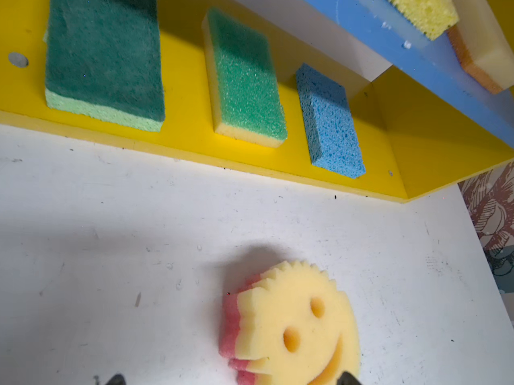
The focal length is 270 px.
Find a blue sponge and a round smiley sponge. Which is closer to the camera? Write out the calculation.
Blue sponge: pixel (332, 139), depth ≈ 30.2 cm
Round smiley sponge: pixel (289, 347), depth ≈ 19.0 cm
Comparison: 19.0 < 30.2
Answer: round smiley sponge
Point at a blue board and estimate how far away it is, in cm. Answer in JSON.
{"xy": [370, 19], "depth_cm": 12.9}
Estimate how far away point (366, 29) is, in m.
0.133
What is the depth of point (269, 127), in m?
0.243
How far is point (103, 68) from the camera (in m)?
0.173
